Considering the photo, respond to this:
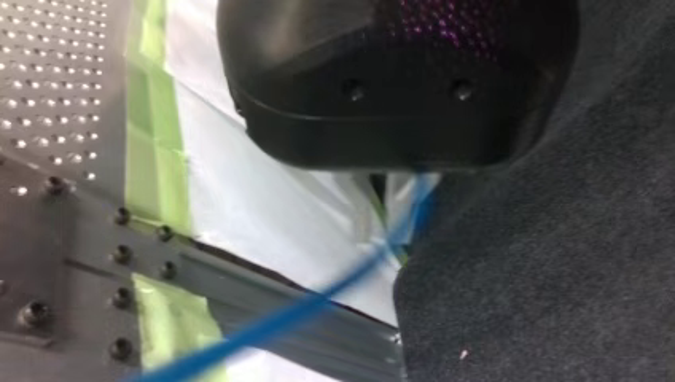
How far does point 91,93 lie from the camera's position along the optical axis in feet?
1.138

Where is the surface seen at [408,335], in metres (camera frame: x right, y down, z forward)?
(0.071, 0.139, 0.523)

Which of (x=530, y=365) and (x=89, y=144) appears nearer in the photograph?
(x=89, y=144)

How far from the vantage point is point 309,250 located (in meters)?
0.477

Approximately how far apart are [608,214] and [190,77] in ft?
1.450

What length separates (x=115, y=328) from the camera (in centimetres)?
23.7

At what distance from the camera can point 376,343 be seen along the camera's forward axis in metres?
0.471

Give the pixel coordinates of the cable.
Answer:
(319, 300)

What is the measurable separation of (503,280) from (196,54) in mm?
432

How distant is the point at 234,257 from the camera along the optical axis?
36.2 cm

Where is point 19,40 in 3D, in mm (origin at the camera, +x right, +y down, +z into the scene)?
(-214, -110, 319)

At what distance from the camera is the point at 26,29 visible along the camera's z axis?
1.096 ft

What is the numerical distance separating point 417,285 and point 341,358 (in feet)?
0.668

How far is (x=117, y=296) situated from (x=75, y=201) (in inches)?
2.46

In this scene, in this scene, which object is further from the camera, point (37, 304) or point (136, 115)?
point (136, 115)

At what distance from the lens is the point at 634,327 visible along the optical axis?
15.94 inches

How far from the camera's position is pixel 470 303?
51.7 centimetres

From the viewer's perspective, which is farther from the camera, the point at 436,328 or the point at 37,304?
the point at 436,328
